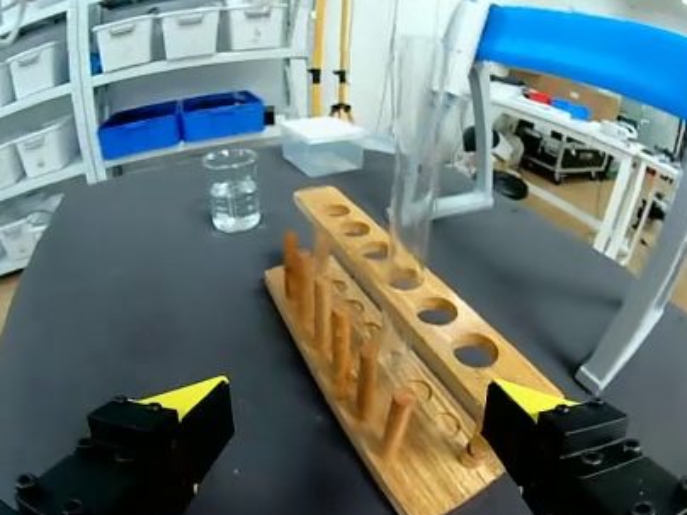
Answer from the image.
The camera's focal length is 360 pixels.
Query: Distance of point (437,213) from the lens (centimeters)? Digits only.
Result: 44.0
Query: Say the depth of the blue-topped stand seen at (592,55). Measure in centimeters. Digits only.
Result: 19.8
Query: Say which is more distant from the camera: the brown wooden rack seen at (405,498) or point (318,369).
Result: point (318,369)
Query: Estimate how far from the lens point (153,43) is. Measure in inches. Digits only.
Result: 51.2
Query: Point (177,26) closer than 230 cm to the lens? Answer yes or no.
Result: Yes.
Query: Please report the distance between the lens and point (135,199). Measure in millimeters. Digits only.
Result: 494
